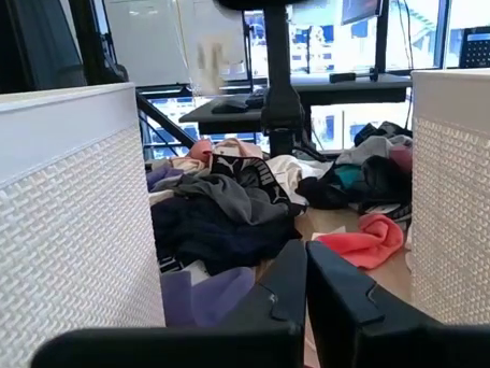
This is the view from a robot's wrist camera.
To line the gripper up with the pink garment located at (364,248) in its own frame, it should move 9.9 cm to the right and 16.3 cm down.
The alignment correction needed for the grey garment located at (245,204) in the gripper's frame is 5.7 cm to the left and 13.3 cm down.
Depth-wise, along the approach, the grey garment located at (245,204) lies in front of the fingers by 36.0 cm.
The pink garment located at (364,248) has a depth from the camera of 43.9 cm.
